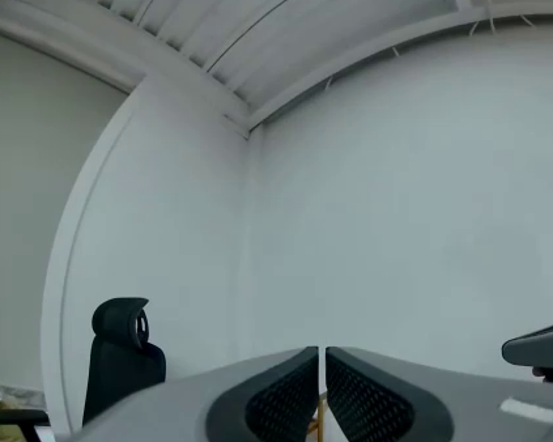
Input: Give the depth of the spot at pixel column 182, row 288 relative to the camera. Report lengths in cm. Number only.
Output: 119
Input: Tell which is farther away: the spot at pixel column 190, row 100 or the spot at pixel column 178, row 285.
Output: spot at pixel column 190, row 100
Input: How far does the camera sit from the spot at pixel column 149, row 175? Report lengths in cm. Number only.
Output: 135
Input: Tell me if the spot at pixel column 166, row 127 is nearer to the camera than 300cm.
Output: Yes
Input: Find the depth of the spot at pixel column 182, row 259. Report lengths in cm. Number only.
Output: 126
